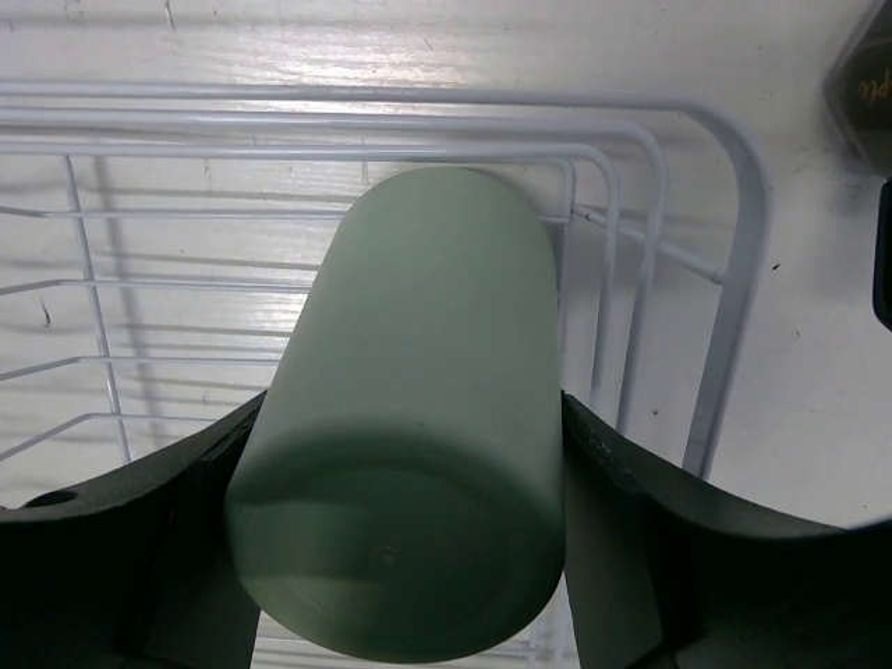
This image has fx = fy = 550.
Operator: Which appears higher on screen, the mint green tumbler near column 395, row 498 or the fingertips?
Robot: The fingertips
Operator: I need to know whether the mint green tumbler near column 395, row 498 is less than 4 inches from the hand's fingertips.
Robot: Yes
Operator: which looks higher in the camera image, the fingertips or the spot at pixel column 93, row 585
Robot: The fingertips
